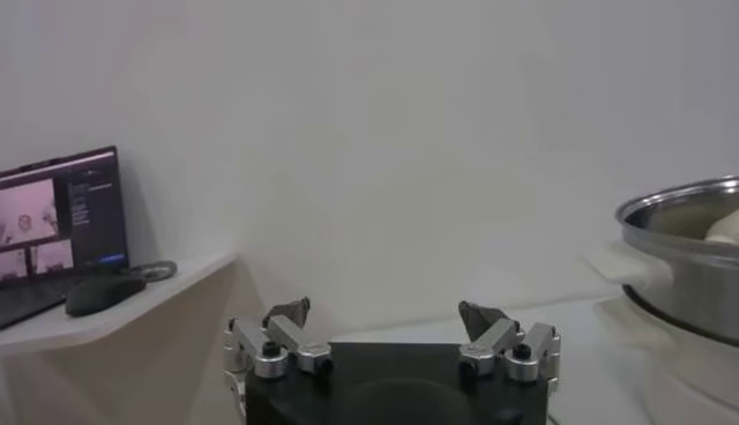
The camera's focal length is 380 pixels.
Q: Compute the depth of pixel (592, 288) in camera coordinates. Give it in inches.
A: About 27in.
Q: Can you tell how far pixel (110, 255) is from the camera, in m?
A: About 0.76m.
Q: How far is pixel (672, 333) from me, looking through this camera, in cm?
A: About 30cm.
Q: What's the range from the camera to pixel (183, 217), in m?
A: About 0.79m.
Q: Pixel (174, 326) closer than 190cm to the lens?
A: Yes.
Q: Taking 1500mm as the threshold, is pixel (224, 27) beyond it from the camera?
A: No.
